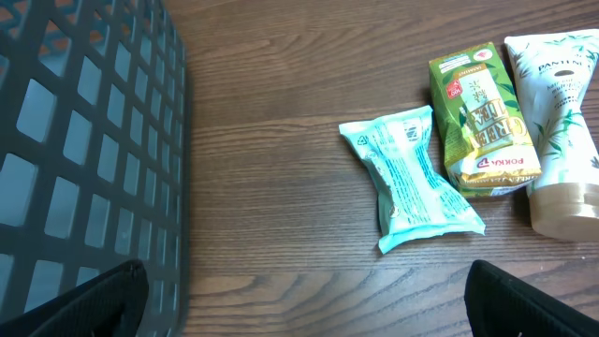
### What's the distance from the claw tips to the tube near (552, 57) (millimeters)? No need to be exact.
Approximately 318 millimeters

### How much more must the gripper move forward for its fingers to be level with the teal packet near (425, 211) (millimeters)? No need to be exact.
Approximately 128 millimeters

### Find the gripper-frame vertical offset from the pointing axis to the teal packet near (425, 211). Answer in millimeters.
Down by 62 millimeters

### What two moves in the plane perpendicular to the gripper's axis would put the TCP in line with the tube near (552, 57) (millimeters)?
Right by 227 millimeters / up by 43 millimeters

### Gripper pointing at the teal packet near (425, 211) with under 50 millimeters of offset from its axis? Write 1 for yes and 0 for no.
0

